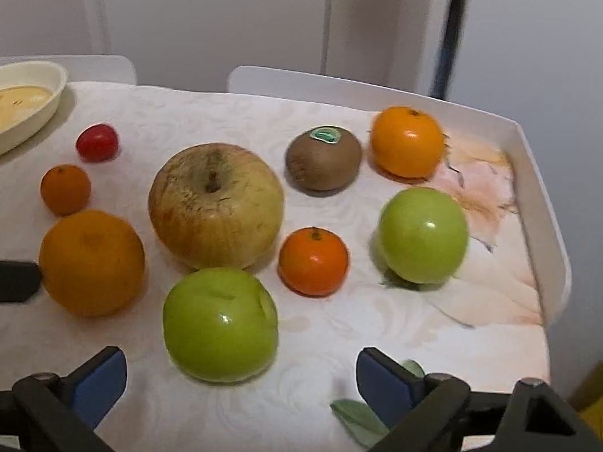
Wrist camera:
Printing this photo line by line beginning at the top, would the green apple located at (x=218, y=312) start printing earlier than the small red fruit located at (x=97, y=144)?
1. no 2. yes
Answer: 1
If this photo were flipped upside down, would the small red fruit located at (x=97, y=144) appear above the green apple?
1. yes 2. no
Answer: 2
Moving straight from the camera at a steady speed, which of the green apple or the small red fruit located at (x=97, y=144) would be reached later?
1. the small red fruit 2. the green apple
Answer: 1
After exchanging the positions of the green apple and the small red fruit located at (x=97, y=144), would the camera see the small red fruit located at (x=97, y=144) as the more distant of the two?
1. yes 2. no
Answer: 2
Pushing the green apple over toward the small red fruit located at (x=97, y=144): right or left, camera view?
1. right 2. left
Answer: 2
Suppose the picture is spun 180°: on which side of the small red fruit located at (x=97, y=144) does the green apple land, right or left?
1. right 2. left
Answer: 2
